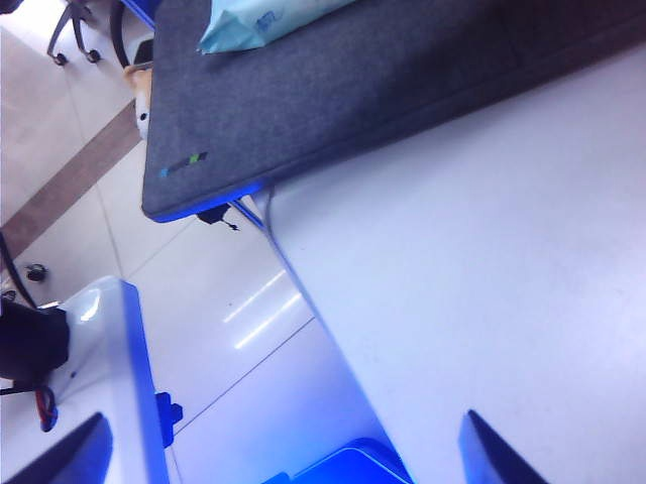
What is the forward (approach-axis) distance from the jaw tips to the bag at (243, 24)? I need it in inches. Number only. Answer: 14
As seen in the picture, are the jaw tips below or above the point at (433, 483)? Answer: above
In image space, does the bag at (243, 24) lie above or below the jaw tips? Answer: above
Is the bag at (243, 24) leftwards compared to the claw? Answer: yes
